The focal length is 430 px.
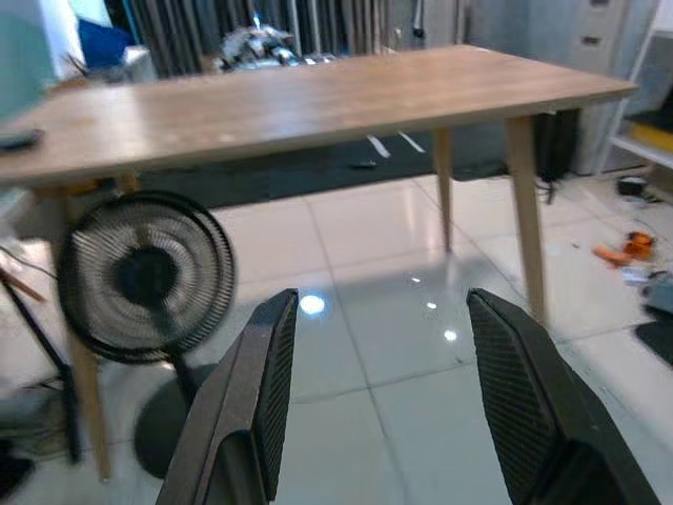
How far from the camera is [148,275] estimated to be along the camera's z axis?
0.737 meters

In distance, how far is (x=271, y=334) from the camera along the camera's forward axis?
86 millimetres

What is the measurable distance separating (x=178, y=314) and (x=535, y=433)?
767 millimetres

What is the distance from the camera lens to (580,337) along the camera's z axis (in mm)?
1106

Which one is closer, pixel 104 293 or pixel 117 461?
pixel 104 293

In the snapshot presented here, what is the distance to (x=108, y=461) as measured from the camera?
87.4cm

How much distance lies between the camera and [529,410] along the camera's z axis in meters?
0.075

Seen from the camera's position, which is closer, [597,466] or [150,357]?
[597,466]

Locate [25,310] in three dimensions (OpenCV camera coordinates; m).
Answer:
(-0.651, 0.132, 0.880)

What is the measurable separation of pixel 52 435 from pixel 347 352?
713 mm

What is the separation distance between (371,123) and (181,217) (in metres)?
0.395

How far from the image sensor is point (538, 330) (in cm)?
8.5

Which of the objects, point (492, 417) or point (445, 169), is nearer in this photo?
point (492, 417)

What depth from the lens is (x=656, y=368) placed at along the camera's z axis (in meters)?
1.002

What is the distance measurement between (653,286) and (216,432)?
1.463m

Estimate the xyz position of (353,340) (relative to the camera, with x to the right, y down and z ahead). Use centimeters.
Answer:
(4.5, 25.3, 116.0)

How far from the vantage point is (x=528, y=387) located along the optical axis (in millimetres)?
76
